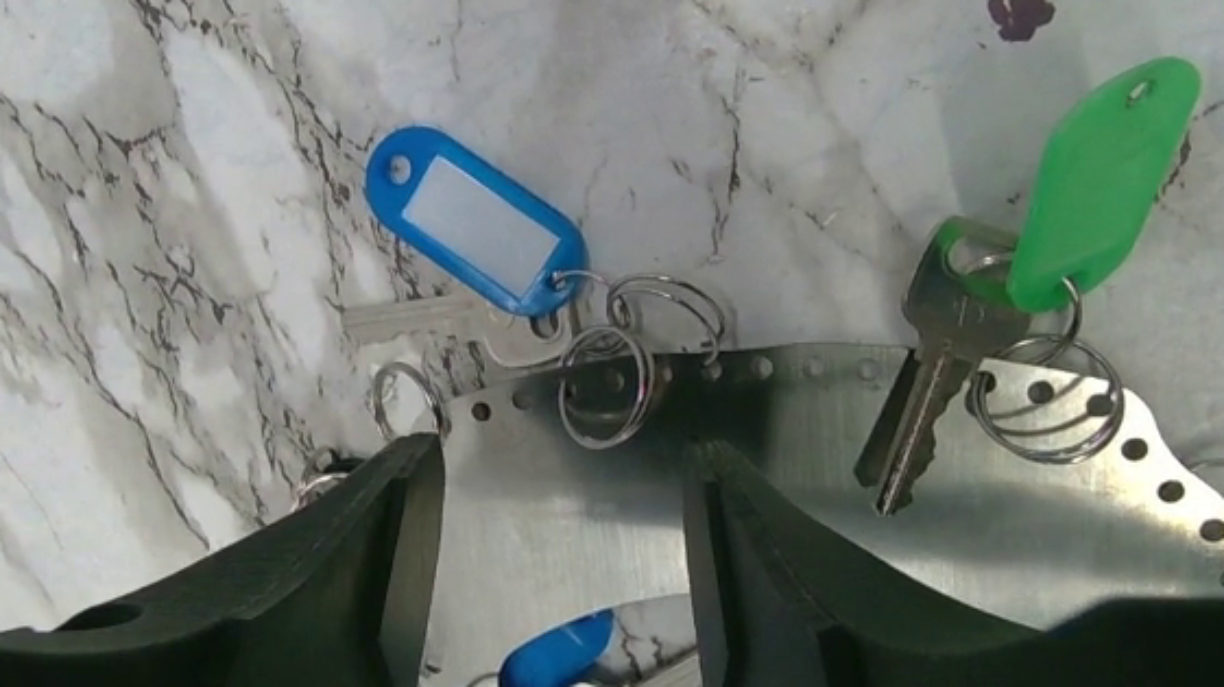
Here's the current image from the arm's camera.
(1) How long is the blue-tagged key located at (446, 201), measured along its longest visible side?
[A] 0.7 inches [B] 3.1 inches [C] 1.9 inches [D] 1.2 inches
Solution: C
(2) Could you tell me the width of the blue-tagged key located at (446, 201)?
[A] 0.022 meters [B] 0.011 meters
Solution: A
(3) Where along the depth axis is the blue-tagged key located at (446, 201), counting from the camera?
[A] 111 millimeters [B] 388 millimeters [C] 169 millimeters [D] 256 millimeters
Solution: C
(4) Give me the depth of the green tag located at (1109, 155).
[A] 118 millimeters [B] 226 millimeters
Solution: A
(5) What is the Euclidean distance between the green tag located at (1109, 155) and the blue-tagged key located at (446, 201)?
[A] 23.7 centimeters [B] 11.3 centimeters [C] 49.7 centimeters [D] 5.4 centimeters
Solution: B
